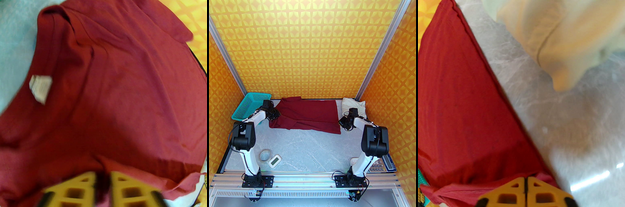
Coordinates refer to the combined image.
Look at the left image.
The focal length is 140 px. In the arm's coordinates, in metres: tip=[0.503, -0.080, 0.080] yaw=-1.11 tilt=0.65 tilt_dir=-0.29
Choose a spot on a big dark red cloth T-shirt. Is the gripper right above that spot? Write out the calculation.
Big dark red cloth T-shirt: pixel (124, 92)
Going straight down, the gripper lands at: (63, 144)
Error right in the image ~ 0.083 m
Error up in the image ~ 0.060 m
Image right, in the arm's axes = (cos(yaw), sin(yaw)) = (cos(-1.11), sin(-1.11)) = (0.445, -0.896)
Image up, in the arm's axes = (-sin(yaw), cos(yaw)) = (0.896, 0.445)
Move = error right * image right + error up * image up = 0.083 * (0.445, -0.896) + 0.060 * (0.896, 0.445) = (0.091, -0.048) m
Goal = tip + move = (0.503, -0.080) + (0.091, -0.048) = (0.594, -0.128) m
Length of the move = sqrt(0.091**2 + (-0.048)**2) = 0.103 m
Lined up (within 0.02 m)? 0.103 >= 0.02, so no
